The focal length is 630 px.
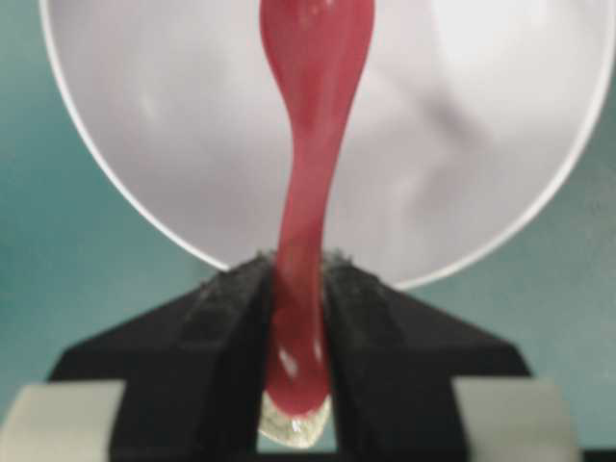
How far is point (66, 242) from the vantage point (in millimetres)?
316

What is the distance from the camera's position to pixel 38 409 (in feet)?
0.241

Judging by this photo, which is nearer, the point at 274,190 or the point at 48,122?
the point at 274,190

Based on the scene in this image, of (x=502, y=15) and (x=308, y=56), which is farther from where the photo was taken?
(x=502, y=15)

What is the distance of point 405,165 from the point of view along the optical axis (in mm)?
218

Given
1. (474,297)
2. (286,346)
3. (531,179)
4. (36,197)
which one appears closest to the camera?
(286,346)

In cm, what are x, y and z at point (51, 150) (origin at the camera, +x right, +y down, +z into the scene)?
(-11.7, -4.1, 29.0)

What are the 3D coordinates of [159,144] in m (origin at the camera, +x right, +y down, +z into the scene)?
(-0.049, -0.032, 0.214)

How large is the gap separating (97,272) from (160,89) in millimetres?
137

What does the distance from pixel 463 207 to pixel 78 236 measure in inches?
7.82

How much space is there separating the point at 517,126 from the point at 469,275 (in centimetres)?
9.2

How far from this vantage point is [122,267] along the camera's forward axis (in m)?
0.314

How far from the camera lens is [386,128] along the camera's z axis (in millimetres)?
224

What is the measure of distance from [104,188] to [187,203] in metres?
0.096

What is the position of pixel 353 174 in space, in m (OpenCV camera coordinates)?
(0.018, -0.024, 0.226)

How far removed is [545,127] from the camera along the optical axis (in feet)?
0.577

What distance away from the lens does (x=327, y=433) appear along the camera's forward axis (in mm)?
334

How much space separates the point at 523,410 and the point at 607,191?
0.187 meters

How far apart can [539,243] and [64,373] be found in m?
0.212

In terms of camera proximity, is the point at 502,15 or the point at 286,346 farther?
the point at 502,15

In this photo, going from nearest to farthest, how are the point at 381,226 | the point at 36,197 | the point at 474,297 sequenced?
the point at 381,226 → the point at 474,297 → the point at 36,197

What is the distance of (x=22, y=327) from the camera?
35.7 cm

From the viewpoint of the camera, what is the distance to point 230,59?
225 millimetres
